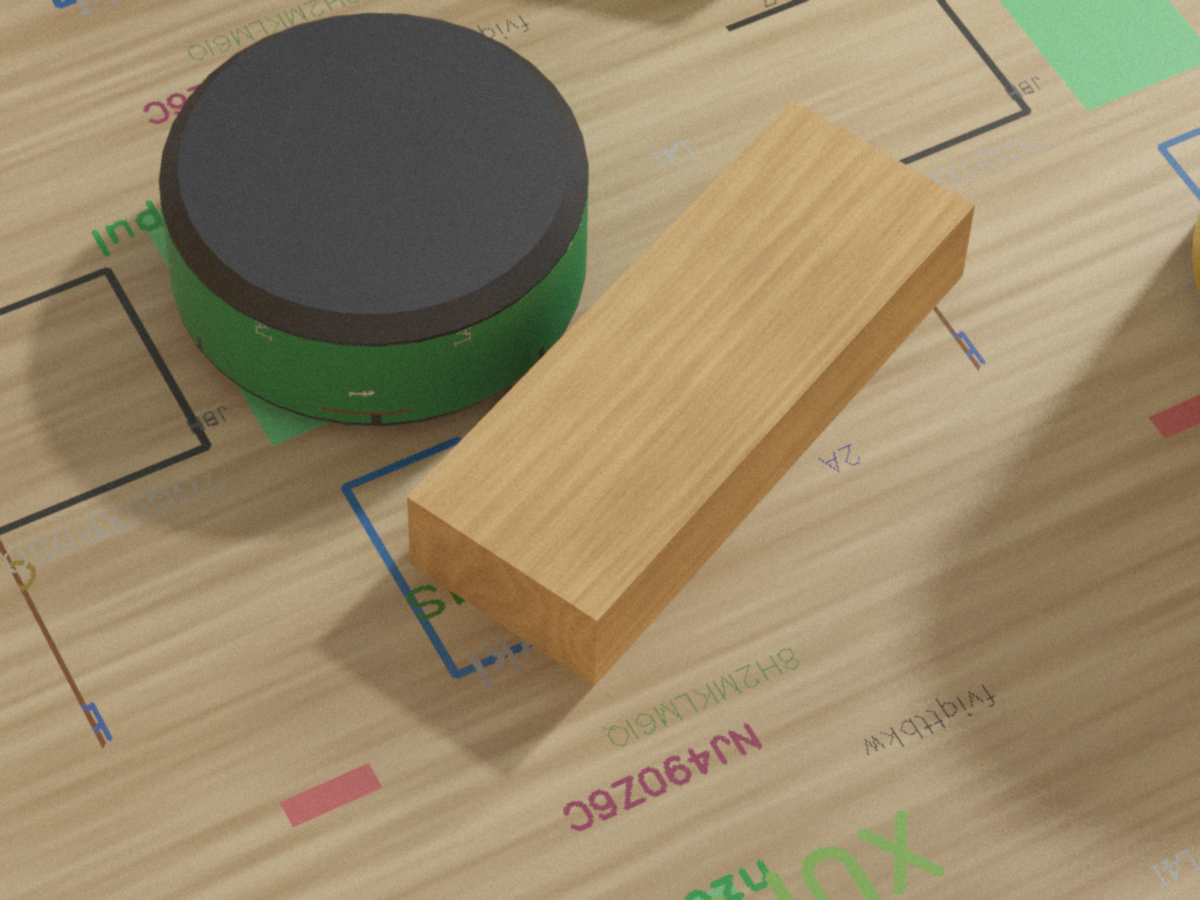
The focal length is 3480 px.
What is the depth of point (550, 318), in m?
0.687
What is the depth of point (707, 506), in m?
0.656
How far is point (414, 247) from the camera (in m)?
0.672
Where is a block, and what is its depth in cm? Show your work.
Pixel: (688, 390)
Edge pixels: (598, 300), (787, 469)
Apparent span = √((787 - 598)² + (469 - 300)²) = 254 px
Real span ≈ 5.0 cm
Distance from the camera = focal length · real span / apparent span = 3480 · 5.0 / 254 = 68.5 cm
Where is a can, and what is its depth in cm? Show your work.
Pixel: (375, 217)
Edge pixels: (162, 219), (587, 219)
Apparent span = 587 - 162 = 425 px
Real span ≈ 8.3 cm
Distance from the camera = focal length · real span / apparent span = 3480 · 8.3 / 425 = 68.0 cm
